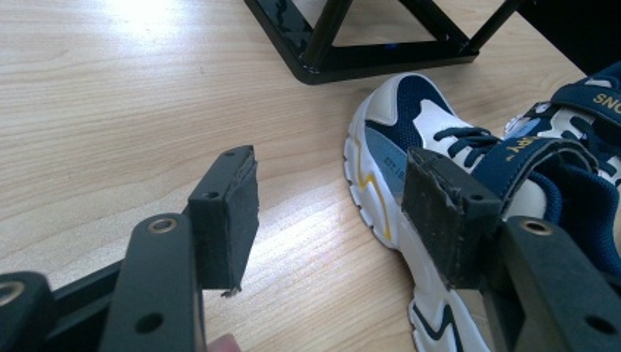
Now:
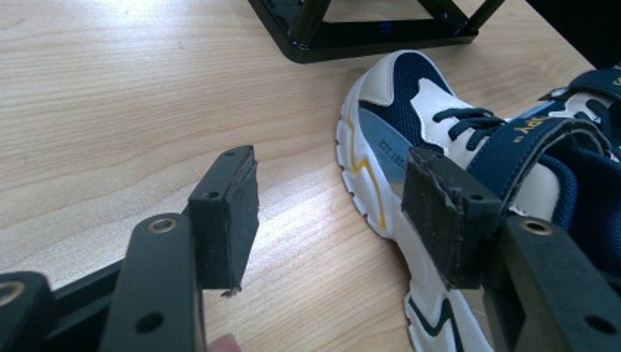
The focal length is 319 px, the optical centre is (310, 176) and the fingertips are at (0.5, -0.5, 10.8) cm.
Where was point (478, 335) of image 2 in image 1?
[477, 338]
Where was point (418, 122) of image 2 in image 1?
[419, 140]
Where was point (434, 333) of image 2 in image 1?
[436, 337]
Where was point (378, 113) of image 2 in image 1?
[383, 132]
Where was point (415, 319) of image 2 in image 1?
[418, 324]
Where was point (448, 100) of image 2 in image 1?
[449, 120]
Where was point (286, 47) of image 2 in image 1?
[297, 70]
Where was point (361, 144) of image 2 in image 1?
[367, 160]
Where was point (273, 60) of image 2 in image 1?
[285, 83]
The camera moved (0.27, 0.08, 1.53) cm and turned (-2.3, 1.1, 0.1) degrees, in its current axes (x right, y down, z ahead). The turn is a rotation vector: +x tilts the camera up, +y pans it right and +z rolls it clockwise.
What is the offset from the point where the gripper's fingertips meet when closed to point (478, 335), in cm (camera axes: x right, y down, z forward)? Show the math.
In image 1: (477, 338)
Lens distortion: small
Corrected for the turn = (477, 338) rotated by (2.3, -1.1, -0.1) degrees = (466, 320)
Disparity in y = 320 - 335 = -15 px
Pixels from centre = 320 - 176 = 144 px
Depth = (focal length × move down - pixels from centre × move ahead) / disparity = (319 × 0.08 - 144 × 1.53) / (-15) = (25.52 - 220.32) / (-15) = -194.8 / (-15) = 13.0 cm
Right of the camera = (x - centre x) × depth / focal length = (478 - 310) × 13.0 / 319 = 6.8 cm
Down from the camera = (y - centre y) × depth / focal length = (335 - 176) × 13.0 / 319 = 6.5 cm
From the fingertips = (right, down, depth) - fingertips = (6.8, 6.5, 13.0) - (0.5, -0.5, 10.8) = (6.3, 7.0, 2.2) cm
Would the fingertips close on that exact spot? no
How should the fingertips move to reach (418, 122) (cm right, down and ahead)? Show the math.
In image 1: (419, 140)
Lens distortion: small
Corrected for the turn = (419, 140) rotated by (2.3, -1.1, -0.1) degrees = (413, 127)
Disparity in x = 413 - 418 = -5 px, too small to triangulate
Depth by eye ≈ 17.3 cm
Right of the camera = (x - centre x) × depth / focal length = (418 - 310) × 17.3 / 319 = 5.9 cm
Down from the camera = (y - centre y) × depth / focal length = (122 - 176) × 17.3 / 319 = -2.9 cm
From the fingertips = (right, down, depth) - fingertips = (5.9, -2.9, 17.3) - (0.5, -0.5, 10.8) = (5.4, -2.4, 6.5) cm
Would the fingertips close on that exact spot? no
